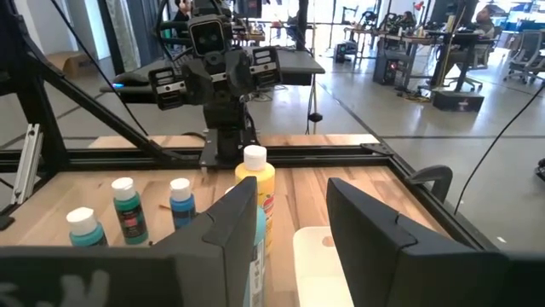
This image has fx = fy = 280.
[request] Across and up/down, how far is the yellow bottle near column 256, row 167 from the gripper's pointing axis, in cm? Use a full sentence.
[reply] The sideways and vertical offset from the gripper's axis to the yellow bottle near column 256, row 167 is 2.7 cm left and 7.2 cm down.
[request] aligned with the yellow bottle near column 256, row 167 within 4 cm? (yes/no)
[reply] No.
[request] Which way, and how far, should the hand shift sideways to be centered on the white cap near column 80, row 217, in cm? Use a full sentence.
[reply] Compared with the fingertips, the white cap near column 80, row 217 sits off to the side by 22.6 cm left.
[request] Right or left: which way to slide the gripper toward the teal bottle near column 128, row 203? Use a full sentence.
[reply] For alignment with the teal bottle near column 128, row 203, the direction of travel is left.
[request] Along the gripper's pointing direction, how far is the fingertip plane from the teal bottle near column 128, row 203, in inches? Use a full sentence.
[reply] Counting only the direction the gripper points, the teal bottle near column 128, row 203 is ahead of the jaw tips by 9.1 in.
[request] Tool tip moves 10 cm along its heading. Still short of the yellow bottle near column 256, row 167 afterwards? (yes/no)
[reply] Yes.
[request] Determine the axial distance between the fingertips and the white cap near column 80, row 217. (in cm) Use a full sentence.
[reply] Projected onto the approach axis, the distance from the fingertips to the white cap near column 80, row 217 comes to 16.9 cm.
